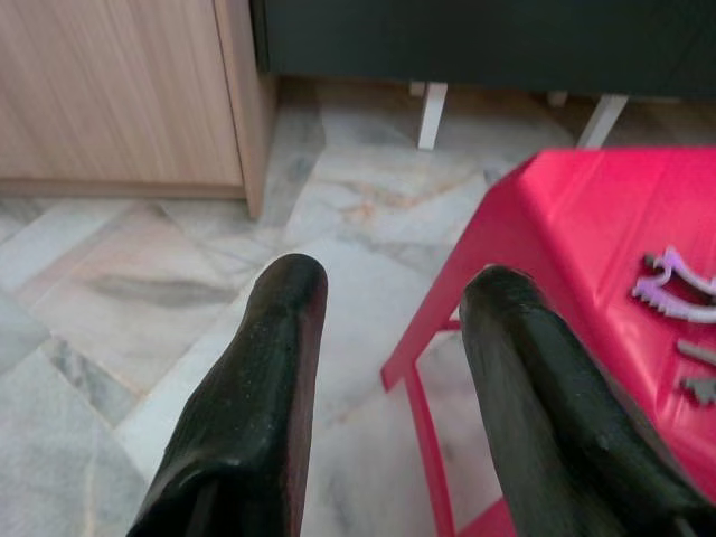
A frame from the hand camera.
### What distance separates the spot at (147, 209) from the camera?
~34.8 inches

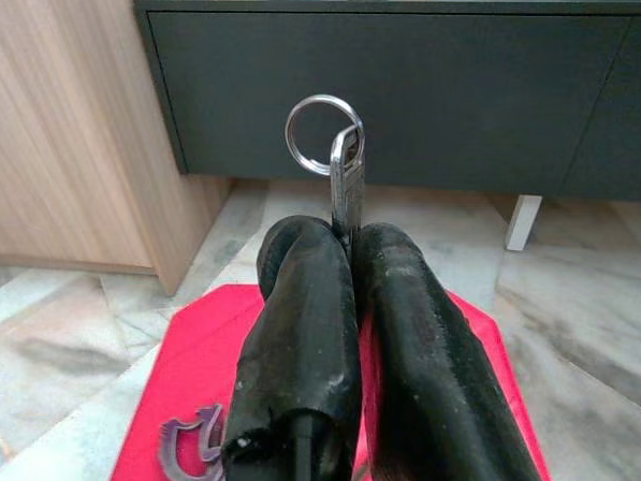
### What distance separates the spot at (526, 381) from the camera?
~30.8 inches

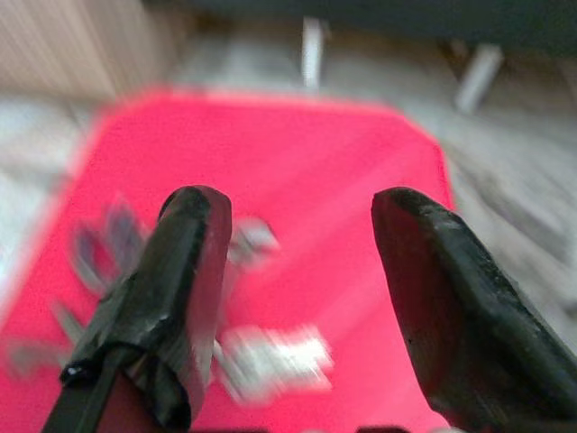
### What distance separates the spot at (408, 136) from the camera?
~11.1 inches

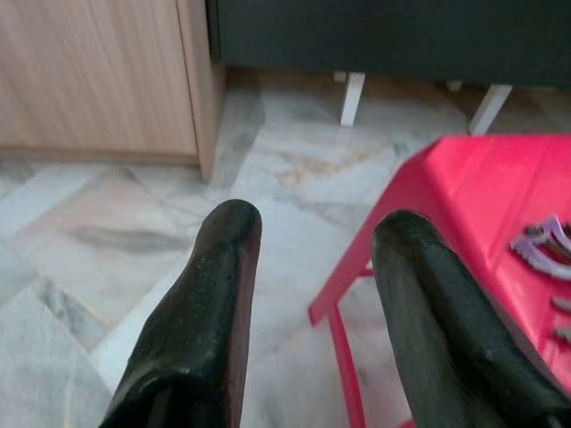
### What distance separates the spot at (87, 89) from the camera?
~27.4 inches

